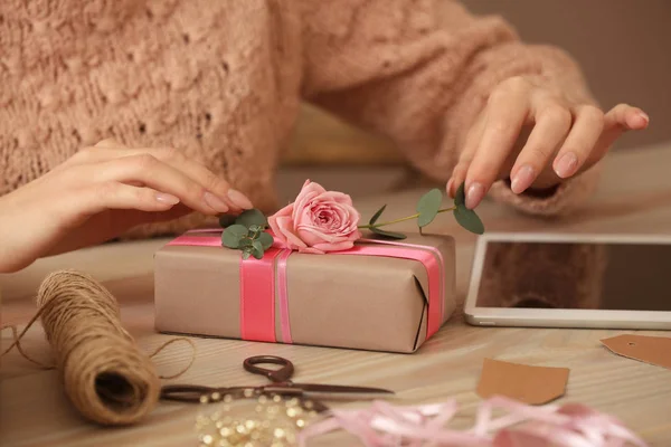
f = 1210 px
Give me the width of the spool of twine, please. No need to be exact.

4 cm

Could you work out the distance between the scissors at (268, 389) and the kraft paper wrapped box at (309, 293)? No need to be exact.

7 cm

What's your best estimate of how long the kraft paper wrapped box at (309, 293) is? No need to be exact.

17 cm

